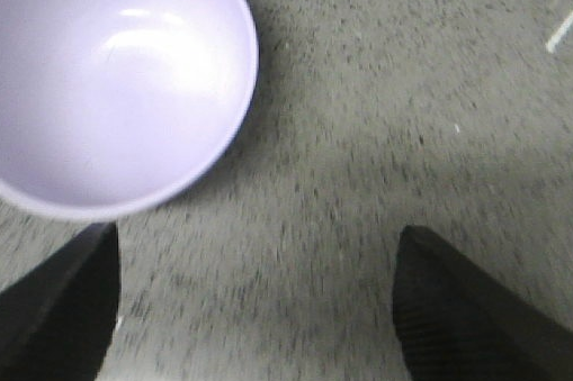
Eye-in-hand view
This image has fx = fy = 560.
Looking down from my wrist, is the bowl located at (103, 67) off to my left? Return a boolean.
True

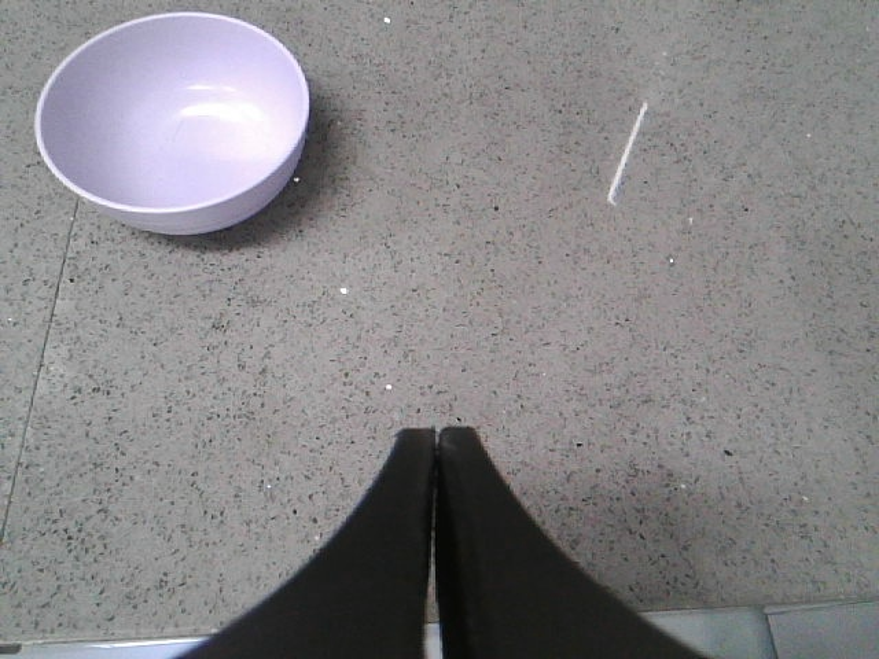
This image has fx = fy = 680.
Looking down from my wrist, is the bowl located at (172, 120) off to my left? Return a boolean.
True

